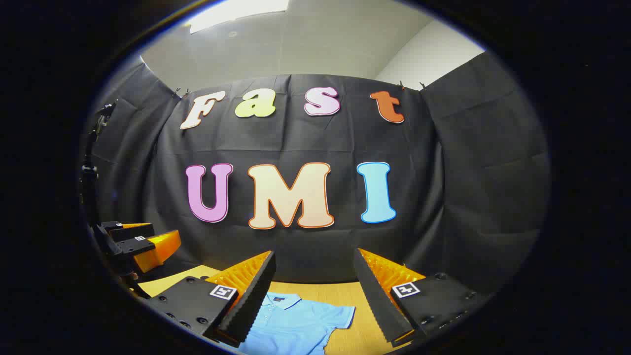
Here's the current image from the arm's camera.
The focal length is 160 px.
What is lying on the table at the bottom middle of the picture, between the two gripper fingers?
It is a light blue shirt with a collar.
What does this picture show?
It shows a wide-angle view from a gripper over a table with a blue shirt, facing a black cloth backdrop decorated with colorful letters.
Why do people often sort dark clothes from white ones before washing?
They do it so that dye from the dark clothes doesn't stain the white ones.
Estimate the distance from the camera to the surface at x=388, y=143. (in mm)
720
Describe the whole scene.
A gripper with two dark and orange fingers reaches over a wooden table with a light blue shirt on it. Behind the table hangs a black cloth with large colorful letters spelling "Fast UMI". Another orange and black device is at the left, and a bright light shines from the ceiling.
Could you check if the collar @ x=280, y=299 is closer to the camera than 900 millimetres?
Yes
